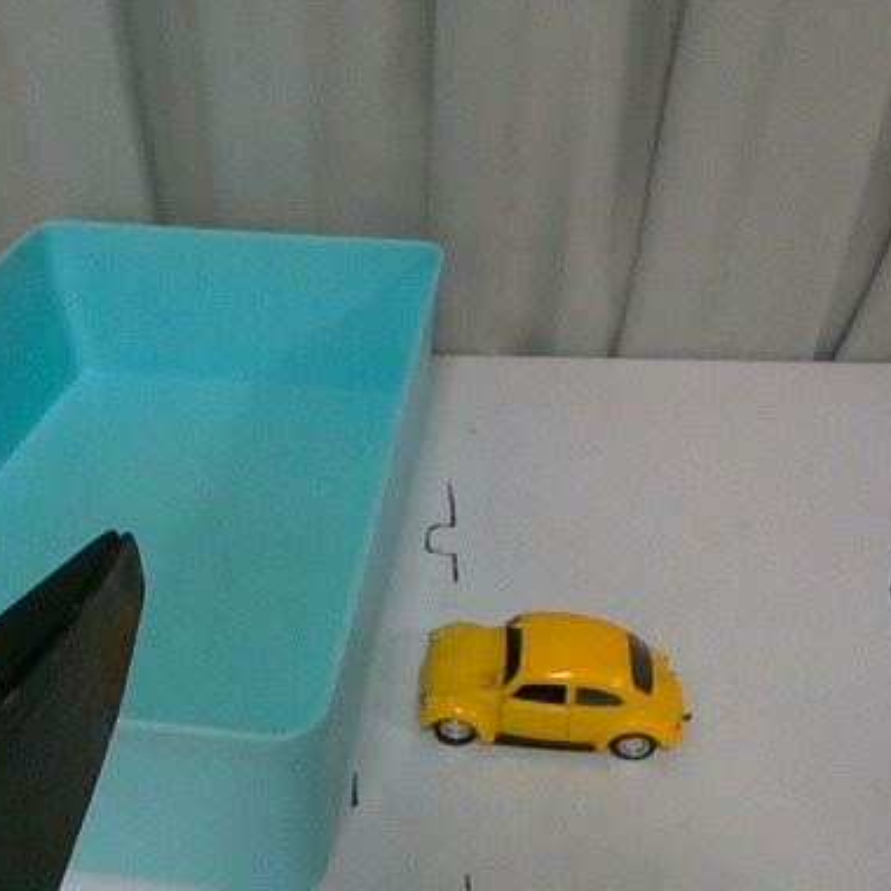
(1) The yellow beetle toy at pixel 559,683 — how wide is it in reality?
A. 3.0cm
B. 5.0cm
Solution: B
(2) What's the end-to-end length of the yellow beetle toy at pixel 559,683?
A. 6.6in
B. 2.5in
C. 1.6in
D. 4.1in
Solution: D
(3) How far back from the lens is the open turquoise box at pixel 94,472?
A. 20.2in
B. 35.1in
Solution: A
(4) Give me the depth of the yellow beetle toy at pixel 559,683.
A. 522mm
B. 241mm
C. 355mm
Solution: C
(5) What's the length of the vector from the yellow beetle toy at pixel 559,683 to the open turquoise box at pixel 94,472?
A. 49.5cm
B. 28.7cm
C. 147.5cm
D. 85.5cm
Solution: B
